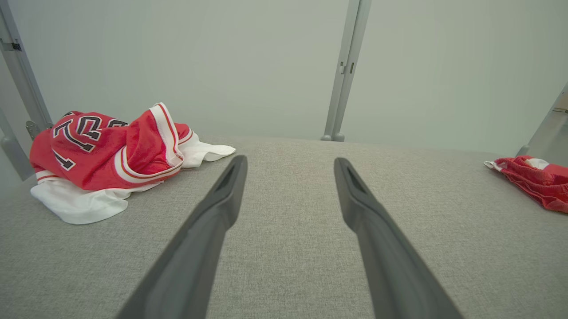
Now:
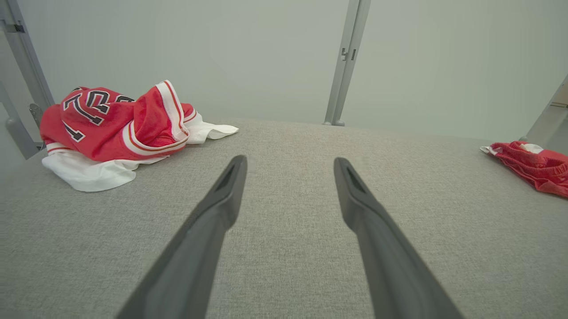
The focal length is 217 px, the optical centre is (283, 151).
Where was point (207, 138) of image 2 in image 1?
[203, 161]
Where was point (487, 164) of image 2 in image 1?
[492, 181]
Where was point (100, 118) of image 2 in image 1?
[91, 145]
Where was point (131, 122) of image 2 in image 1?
[123, 148]
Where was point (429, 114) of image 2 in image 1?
[429, 125]
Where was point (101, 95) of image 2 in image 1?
[92, 121]
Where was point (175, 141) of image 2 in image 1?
[169, 166]
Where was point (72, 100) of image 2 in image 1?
[62, 127]
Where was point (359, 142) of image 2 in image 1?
[360, 161]
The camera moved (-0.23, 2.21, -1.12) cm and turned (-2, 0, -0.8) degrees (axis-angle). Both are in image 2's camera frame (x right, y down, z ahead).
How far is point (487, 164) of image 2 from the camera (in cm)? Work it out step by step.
In image 1: (492, 181)
Lens distortion: too large to triangulate
Estimated depth ≈ 39.8 cm
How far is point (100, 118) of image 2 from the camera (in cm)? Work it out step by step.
In image 1: (91, 145)
Lens distortion: too large to triangulate
Estimated depth ≈ 27.2 cm
